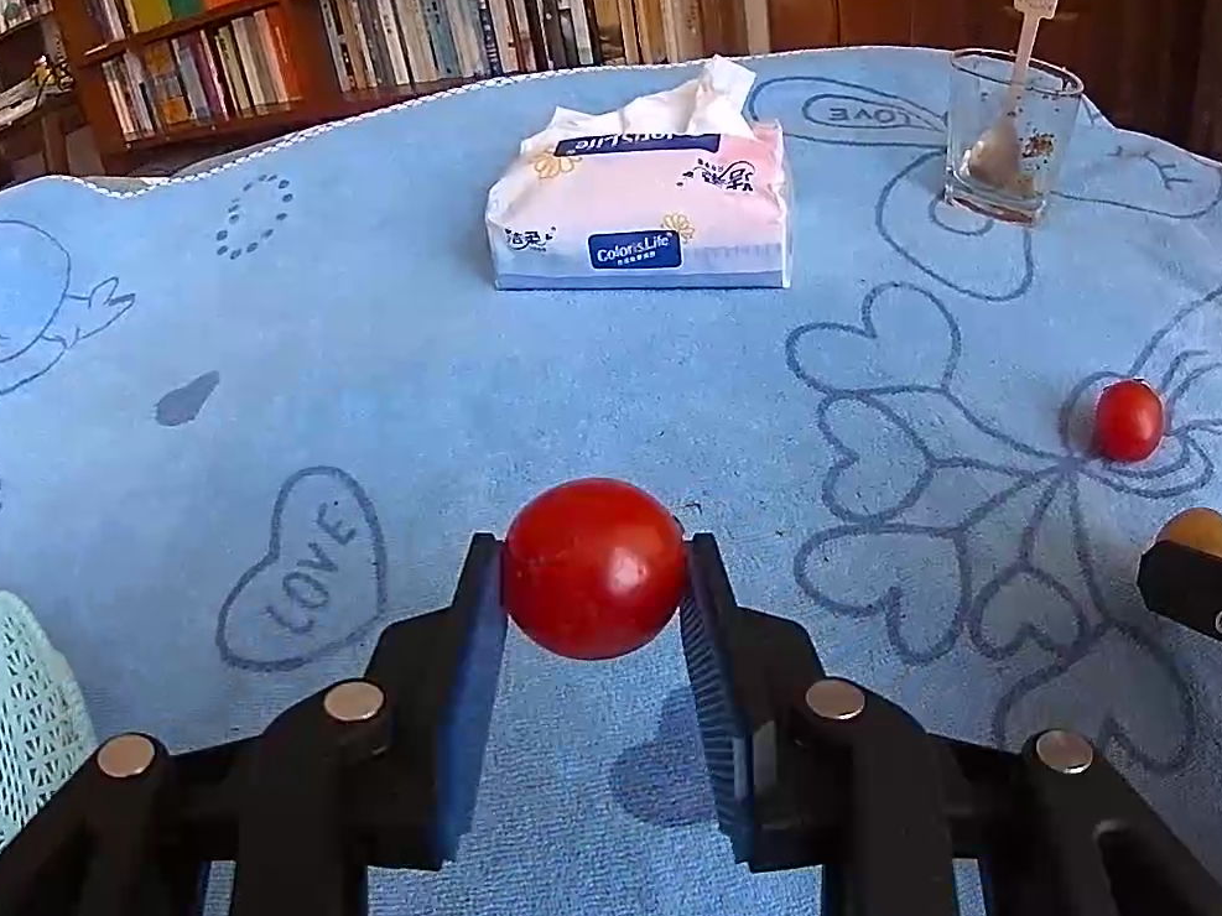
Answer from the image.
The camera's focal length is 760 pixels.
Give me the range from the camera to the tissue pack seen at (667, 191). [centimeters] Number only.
30.1
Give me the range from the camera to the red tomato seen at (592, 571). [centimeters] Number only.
11.6
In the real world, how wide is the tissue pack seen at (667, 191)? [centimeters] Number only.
12.3
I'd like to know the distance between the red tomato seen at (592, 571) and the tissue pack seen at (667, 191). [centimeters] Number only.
21.4
